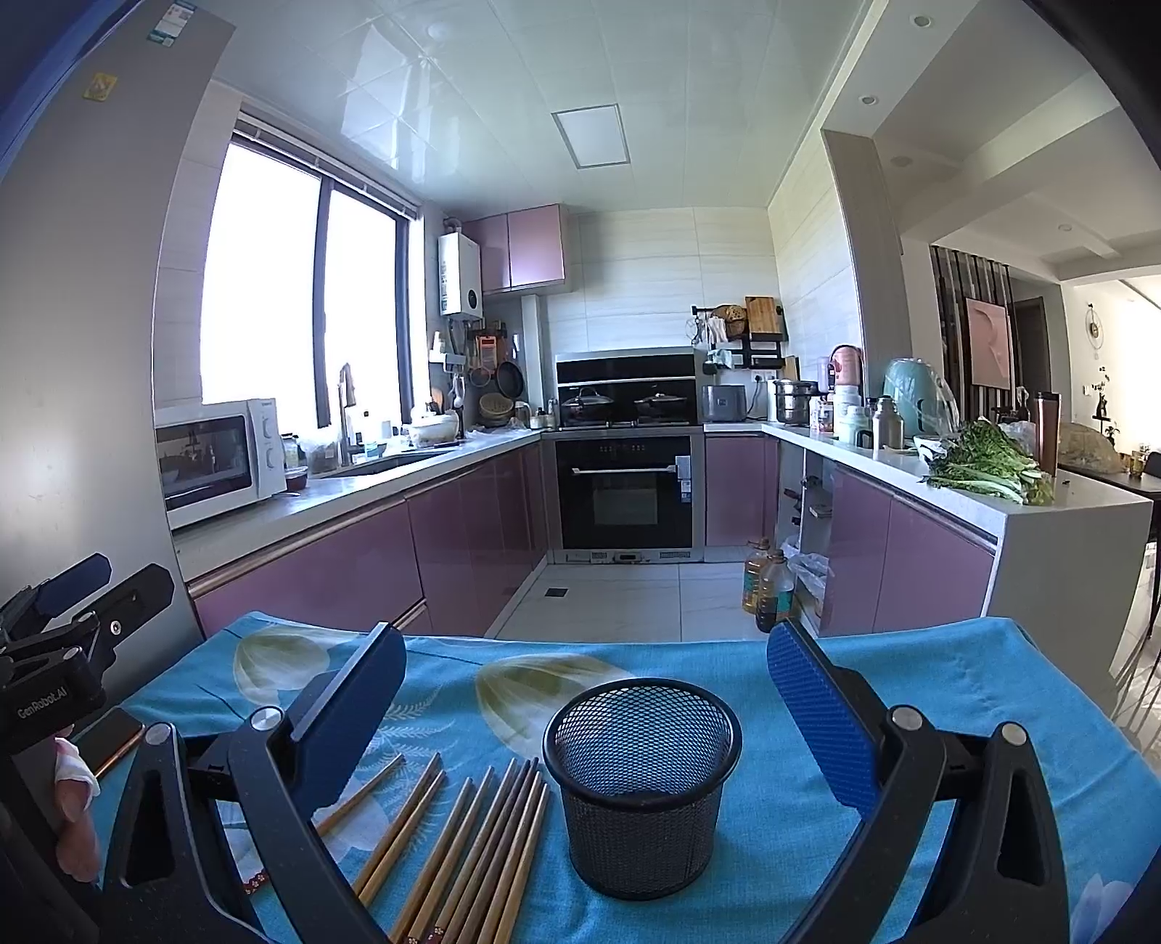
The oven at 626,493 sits 254 centimeters from the camera.
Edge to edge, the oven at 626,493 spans 90 centimeters.
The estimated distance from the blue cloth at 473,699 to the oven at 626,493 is 223 centimeters.
